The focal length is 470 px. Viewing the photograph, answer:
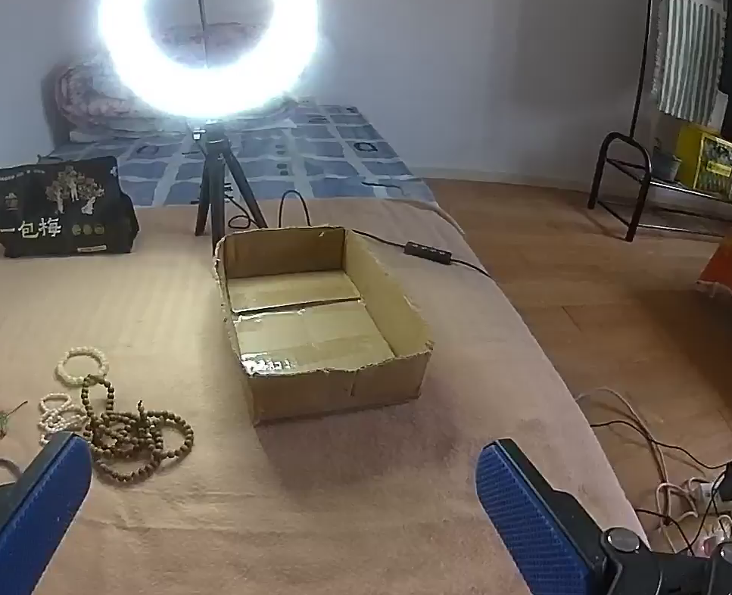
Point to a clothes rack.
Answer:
(730,78)

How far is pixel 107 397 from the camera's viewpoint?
15.16 inches

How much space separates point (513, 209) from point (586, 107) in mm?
726

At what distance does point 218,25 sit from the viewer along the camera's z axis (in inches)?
45.41

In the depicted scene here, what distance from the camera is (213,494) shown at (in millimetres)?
322

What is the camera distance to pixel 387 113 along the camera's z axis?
1.814 meters

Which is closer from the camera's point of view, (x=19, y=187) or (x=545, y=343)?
(x=19, y=187)

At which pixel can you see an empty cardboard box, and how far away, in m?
(320, 320), 0.518 m

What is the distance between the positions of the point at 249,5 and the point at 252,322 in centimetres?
143.3

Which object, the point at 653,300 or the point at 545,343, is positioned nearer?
the point at 545,343

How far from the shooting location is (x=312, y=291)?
56.4 cm

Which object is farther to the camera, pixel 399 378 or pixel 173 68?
pixel 173 68

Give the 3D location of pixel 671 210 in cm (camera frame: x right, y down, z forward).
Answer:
(169.8, -46.2, 211.5)

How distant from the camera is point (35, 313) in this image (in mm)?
471

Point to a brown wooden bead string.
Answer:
[140, 433]

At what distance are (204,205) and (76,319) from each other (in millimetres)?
264

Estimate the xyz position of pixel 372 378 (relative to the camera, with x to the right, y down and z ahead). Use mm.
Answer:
(7, 67, 386)

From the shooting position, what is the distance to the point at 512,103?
1.877m

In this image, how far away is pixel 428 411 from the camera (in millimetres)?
425

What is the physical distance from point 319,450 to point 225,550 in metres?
0.119
